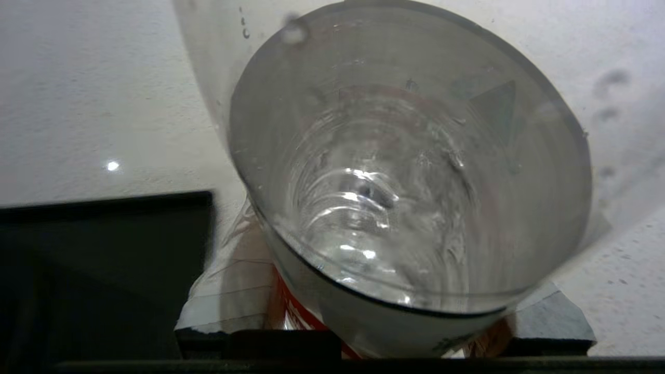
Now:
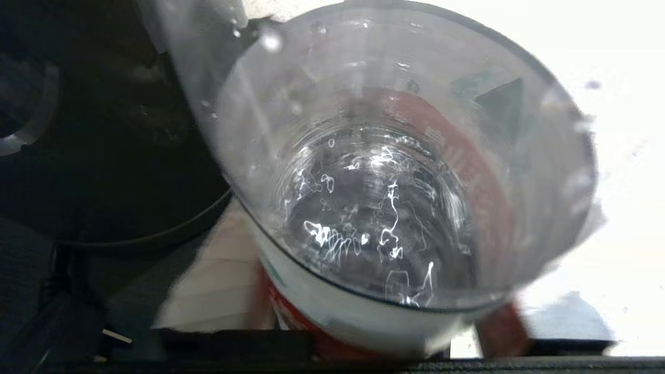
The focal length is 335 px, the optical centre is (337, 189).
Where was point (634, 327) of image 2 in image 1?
out of view
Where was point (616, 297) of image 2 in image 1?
out of view
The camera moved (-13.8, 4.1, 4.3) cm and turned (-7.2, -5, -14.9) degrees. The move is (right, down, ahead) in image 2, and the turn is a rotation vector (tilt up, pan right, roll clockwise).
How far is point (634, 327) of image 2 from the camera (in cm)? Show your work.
In image 1: out of view, so can't triangulate
Depth ~ 14.5 cm
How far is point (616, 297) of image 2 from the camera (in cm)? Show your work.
In image 1: out of view, so can't triangulate
Depth ~ 15.0 cm
